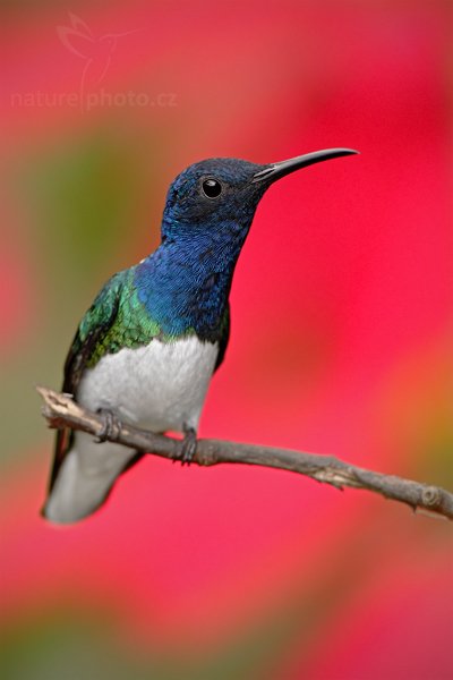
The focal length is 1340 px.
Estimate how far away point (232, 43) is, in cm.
35.5
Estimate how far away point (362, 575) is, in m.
0.317
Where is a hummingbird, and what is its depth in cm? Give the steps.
Location: (159, 329)
Edge pixels: (57, 523), (250, 162)
Size in the image = sqrt((250 - 57)^2 + (523 - 162)^2) = 409 px
Real size: about 7.8 cm
Distance from the camera = focal length * real size / size in the image = 1340 * 7.8 / 409 = 25.6 cm
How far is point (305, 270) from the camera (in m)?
0.322
